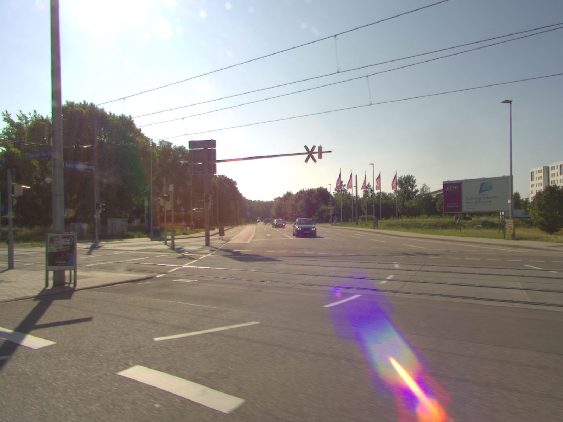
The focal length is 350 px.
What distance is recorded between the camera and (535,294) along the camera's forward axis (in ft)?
23.7

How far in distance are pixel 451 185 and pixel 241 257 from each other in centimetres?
3806

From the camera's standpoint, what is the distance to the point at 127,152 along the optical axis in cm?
5173

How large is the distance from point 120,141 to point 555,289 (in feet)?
192

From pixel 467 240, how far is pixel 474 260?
12.1 m

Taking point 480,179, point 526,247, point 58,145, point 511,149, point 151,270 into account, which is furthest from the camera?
point 480,179

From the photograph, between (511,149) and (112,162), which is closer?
(511,149)

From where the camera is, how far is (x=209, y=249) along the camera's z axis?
19.1m

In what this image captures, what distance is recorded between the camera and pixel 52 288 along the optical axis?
8.17 m

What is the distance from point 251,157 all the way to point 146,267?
11615 mm

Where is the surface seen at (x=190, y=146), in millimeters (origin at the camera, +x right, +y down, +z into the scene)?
(-5870, -4044, 22751)

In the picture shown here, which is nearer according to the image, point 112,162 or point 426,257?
point 426,257

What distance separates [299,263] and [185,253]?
711 cm

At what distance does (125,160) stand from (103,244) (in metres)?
30.2

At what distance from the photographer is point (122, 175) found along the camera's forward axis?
5150 cm

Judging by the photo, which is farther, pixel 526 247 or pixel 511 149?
pixel 511 149

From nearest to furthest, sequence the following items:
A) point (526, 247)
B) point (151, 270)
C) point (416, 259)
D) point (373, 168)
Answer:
point (151, 270)
point (416, 259)
point (526, 247)
point (373, 168)

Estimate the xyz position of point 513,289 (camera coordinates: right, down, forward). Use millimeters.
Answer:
(5352, 1749, 7740)

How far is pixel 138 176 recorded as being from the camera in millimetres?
53729

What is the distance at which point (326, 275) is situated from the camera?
33.7ft

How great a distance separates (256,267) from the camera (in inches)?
474

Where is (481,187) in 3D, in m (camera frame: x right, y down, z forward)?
(24.62, -2.83, 41.77)

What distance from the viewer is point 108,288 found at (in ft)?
27.4
